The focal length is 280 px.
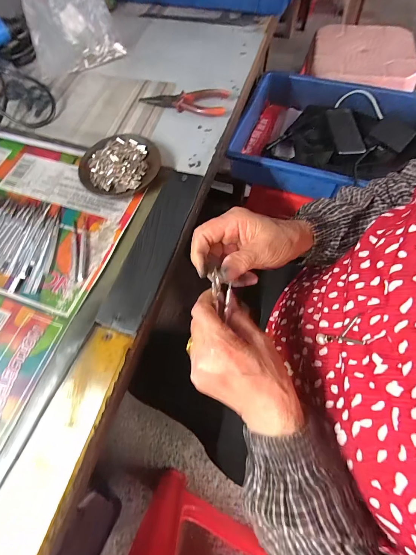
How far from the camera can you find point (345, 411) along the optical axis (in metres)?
0.237

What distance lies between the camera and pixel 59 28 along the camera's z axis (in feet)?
1.614

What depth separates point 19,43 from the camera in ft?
1.792

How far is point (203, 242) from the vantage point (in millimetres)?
262

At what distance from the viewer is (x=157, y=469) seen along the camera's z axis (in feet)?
2.625

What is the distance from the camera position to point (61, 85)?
19.47 inches

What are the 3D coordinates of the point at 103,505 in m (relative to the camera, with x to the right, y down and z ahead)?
(-0.251, 0.535, 0.666)

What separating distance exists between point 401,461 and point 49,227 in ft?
1.351

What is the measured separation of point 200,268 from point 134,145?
0.844ft

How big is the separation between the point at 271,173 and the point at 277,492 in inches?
19.92

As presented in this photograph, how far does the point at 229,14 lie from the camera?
0.580 m

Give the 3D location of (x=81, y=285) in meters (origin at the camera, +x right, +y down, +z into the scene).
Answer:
(-0.149, 0.008, 0.317)

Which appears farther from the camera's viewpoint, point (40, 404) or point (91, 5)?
point (91, 5)

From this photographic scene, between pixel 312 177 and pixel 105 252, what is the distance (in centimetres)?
40.2

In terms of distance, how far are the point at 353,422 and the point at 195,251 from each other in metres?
0.188

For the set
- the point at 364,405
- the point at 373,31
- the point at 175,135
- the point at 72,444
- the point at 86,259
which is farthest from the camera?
the point at 373,31

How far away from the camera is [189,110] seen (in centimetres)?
44.5

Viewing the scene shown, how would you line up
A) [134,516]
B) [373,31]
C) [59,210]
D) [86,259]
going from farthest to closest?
[373,31], [134,516], [59,210], [86,259]

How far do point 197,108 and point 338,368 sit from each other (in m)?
0.417

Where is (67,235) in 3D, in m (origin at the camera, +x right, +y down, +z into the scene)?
(-0.185, -0.056, 0.351)

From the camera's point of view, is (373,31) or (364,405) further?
(373,31)

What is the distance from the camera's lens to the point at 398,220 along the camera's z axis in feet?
0.928

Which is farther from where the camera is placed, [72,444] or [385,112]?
[385,112]
